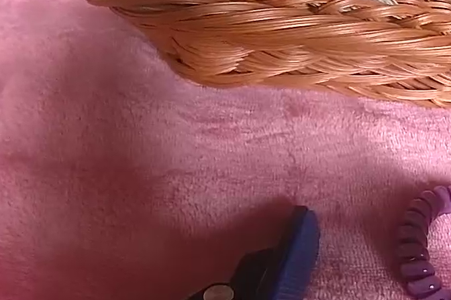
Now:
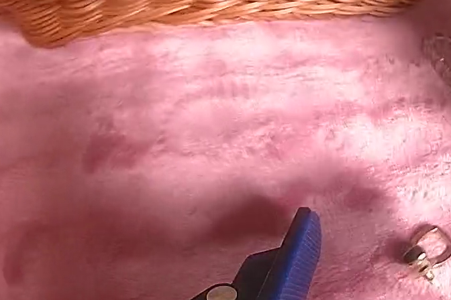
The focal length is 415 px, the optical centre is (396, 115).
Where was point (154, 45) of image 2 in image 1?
[368, 123]
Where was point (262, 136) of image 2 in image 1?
out of view
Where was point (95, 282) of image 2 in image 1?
out of view
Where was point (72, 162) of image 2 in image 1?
hidden
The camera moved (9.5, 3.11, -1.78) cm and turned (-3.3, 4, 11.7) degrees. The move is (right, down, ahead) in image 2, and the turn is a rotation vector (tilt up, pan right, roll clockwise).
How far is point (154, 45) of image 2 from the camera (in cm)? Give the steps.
Same point in image 1: (368, 123)
Lens distortion: too large to triangulate
Depth ≈ 17.3 cm
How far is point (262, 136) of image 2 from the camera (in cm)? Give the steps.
Same point in image 1: out of view, so can't triangulate
Depth ≈ 15.8 cm
